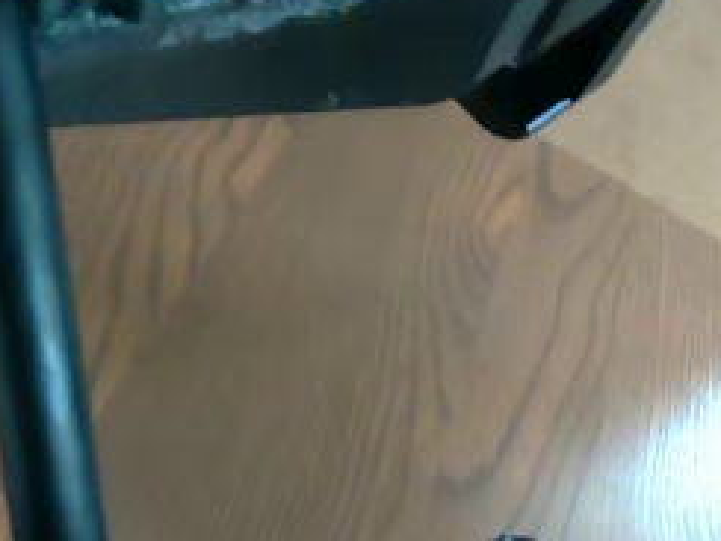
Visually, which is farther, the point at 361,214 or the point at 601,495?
the point at 361,214

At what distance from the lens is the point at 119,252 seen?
0.567 m

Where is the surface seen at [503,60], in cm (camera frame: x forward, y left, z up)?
(7.6, -1.1, 1.6)

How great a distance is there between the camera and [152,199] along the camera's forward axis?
2.005 ft

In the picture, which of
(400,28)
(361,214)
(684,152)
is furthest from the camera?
(684,152)

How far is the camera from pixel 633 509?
0.625 m

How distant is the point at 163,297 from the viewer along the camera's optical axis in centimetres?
56.3

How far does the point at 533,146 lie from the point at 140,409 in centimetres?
48.3

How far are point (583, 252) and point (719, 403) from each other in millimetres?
146

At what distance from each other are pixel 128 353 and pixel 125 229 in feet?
0.310

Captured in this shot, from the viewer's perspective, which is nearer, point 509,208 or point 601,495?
point 601,495

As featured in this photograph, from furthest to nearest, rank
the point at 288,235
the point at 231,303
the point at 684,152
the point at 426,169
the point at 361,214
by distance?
the point at 684,152, the point at 426,169, the point at 361,214, the point at 288,235, the point at 231,303

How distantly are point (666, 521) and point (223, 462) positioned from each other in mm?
294

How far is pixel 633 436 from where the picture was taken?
67.2 cm

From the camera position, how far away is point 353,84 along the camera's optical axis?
0.073 m

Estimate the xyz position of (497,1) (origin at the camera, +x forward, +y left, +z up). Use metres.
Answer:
(0.066, -0.009, 0.018)

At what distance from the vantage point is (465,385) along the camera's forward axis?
0.630m

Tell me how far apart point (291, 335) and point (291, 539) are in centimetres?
13.5

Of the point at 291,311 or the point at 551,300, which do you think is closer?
the point at 291,311

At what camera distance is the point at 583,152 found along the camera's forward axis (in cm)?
87.5

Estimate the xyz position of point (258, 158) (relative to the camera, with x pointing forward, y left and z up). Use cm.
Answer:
(68.7, 7.5, 8.1)

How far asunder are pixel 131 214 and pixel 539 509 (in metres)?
0.304

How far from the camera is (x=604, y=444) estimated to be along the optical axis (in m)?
0.651
